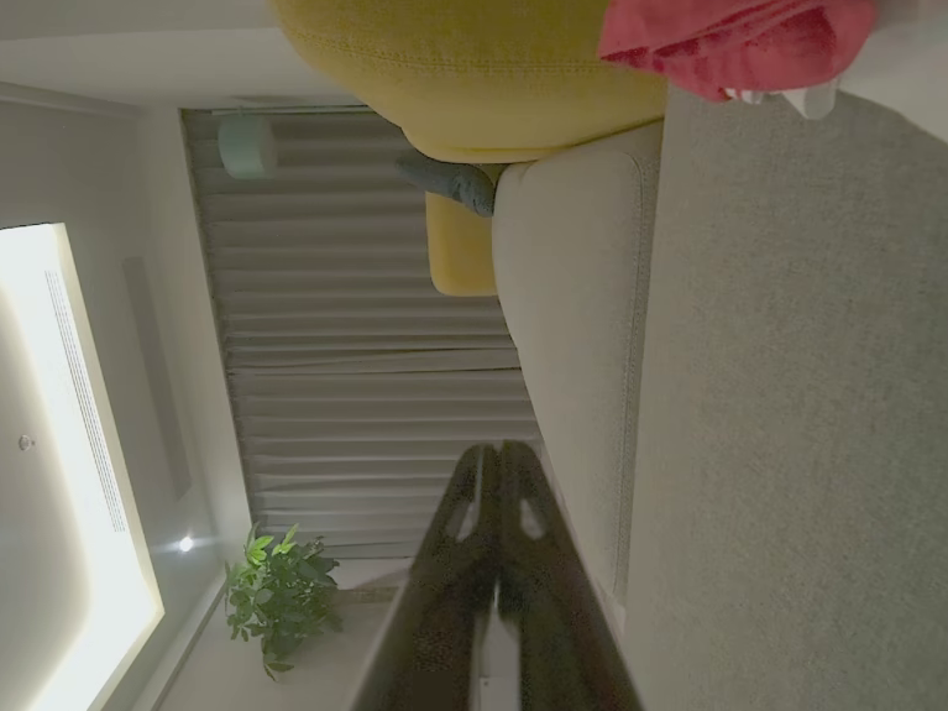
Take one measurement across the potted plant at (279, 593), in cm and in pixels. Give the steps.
Real span ≈ 68.0 cm
Endpoints: (231, 633), (325, 556)
Apparent span = √((325 − 231)² + (633 − 556)²) = 122 px
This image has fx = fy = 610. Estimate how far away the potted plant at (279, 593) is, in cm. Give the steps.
Distance from the camera = focal length × real span ÷ apparent span = 610 × 68.0 ÷ 122 = 340.0 cm
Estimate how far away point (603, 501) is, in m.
0.701
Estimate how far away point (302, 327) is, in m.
3.826
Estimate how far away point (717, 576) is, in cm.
27.7
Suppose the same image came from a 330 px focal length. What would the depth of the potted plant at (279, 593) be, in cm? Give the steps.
Distance from the camera = focal length × real span ÷ apparent span = 330 × 68.0 ÷ 122 = 183.9 cm
